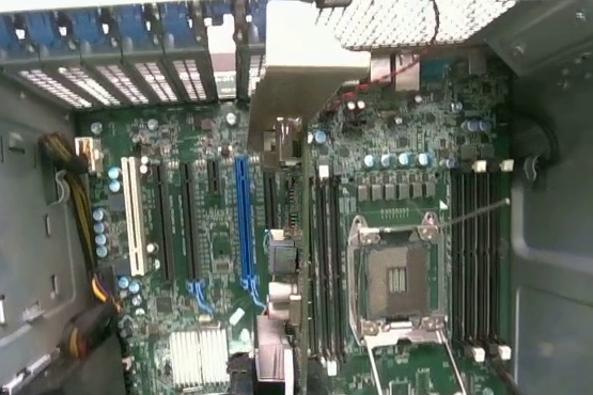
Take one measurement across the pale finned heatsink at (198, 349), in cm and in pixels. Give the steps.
Actual size ≈ 4.4 cm
Opposite edges: (197, 330), (200, 385)
Size in pixels = √((200 - 197)² + (385 - 330)²) = 55 px
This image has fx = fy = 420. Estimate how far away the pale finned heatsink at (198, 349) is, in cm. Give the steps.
Distance = focal length · actual size / size in pixels = 420 · 4.4 / 55 = 33.6 cm
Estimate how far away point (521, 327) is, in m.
0.321
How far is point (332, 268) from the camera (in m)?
0.323
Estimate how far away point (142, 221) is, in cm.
31.4
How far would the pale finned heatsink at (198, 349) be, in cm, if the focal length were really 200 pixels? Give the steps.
Distance = focal length · actual size / size in pixels = 200 · 4.4 / 55 = 16.0 cm
